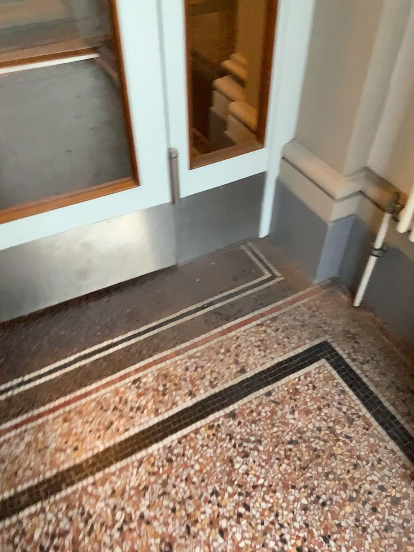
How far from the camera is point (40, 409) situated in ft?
4.49

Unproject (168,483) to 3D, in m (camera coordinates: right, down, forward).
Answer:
(-0.10, 0.57, 1.22)

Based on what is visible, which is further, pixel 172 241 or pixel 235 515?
pixel 172 241

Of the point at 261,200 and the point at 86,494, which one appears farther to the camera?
the point at 261,200

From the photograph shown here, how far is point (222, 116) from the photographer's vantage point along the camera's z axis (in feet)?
6.57

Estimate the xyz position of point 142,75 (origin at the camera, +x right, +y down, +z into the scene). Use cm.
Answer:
(-17, -52, 123)

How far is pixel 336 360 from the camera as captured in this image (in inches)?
58.7

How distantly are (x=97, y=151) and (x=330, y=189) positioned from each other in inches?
54.1

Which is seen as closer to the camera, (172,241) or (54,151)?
(172,241)

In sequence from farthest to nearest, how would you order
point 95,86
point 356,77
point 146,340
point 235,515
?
1. point 95,86
2. point 146,340
3. point 356,77
4. point 235,515

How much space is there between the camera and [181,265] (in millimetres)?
1775

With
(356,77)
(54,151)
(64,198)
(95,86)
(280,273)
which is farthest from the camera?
(95,86)

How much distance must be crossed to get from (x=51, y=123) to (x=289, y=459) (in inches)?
86.9

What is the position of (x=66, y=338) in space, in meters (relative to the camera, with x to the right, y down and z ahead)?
(-0.47, 0.23, 1.55)

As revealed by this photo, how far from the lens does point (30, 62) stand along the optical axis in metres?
3.23

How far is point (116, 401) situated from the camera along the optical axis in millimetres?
1387

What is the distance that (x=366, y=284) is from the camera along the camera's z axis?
5.23 feet

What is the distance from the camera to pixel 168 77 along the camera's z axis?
127cm

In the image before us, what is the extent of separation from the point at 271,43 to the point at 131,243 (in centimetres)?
78

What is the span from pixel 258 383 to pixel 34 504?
2.31ft

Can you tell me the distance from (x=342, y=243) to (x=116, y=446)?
1006mm

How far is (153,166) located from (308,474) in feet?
3.29

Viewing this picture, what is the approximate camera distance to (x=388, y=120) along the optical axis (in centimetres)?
136
